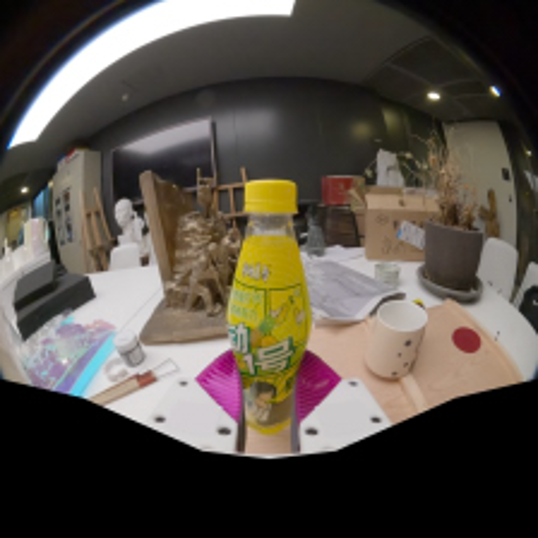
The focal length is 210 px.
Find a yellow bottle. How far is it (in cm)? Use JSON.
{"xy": [270, 315], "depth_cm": 10.1}
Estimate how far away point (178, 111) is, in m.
1.901
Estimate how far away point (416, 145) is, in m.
2.262
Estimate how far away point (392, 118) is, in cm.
216.5
